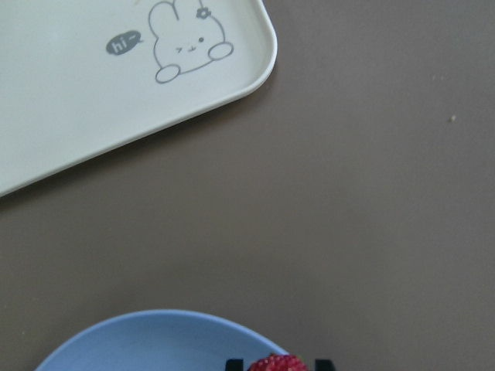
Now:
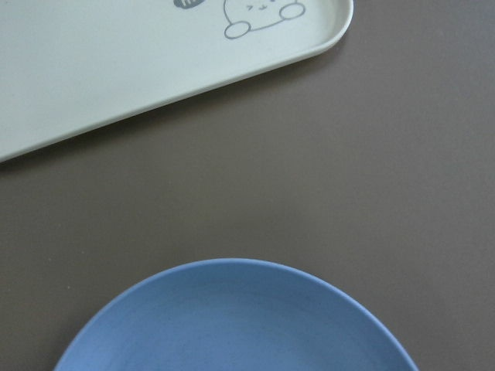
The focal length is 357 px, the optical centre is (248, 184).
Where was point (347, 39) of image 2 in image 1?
[276, 76]
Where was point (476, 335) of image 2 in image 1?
out of view
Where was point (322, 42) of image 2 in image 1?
[251, 80]
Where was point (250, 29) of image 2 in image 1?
[180, 72]
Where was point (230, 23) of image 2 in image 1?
[161, 67]
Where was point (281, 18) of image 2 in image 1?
[210, 59]
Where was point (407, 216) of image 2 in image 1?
[337, 257]
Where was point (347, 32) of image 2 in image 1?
[274, 69]
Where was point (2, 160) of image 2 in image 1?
out of view
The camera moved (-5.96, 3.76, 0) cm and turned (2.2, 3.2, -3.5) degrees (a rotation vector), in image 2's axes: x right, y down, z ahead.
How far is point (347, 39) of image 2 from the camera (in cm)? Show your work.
In image 1: (276, 76)
Lens distortion: small
Without the rotation = (276, 76) rotated by (-2.2, -3.2, 3.5) degrees = (262, 92)
Disparity in x = 262 - 347 = -85 px
Pixels from centre = 262 - 248 = 14 px
Depth = (focal length · move right - pixels from centre · move ahead) / disparity = (357 · (-5.96) - 14 · 0) / (-85) = (-2127.72 - 0) / (-85) = -2127.72 / (-85) = 25.0 cm
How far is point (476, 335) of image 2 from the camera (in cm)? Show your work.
In image 1: out of view, so can't triangulate
Depth by eye ≈ 20.7 cm
